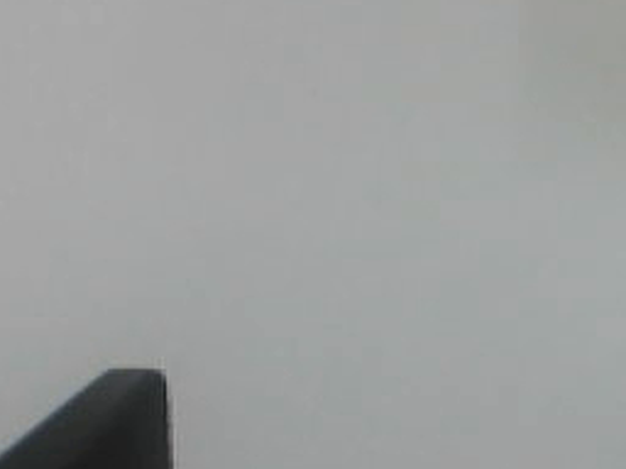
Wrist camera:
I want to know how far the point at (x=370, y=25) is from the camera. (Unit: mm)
It's 513mm away.
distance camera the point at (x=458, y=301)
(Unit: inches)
I'd say 17in.
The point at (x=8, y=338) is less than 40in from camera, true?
Yes.
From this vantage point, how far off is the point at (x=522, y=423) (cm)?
Depth: 40cm.
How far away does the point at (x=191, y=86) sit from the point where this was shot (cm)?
50cm.
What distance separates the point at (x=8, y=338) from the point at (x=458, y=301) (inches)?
My estimate is 6in.
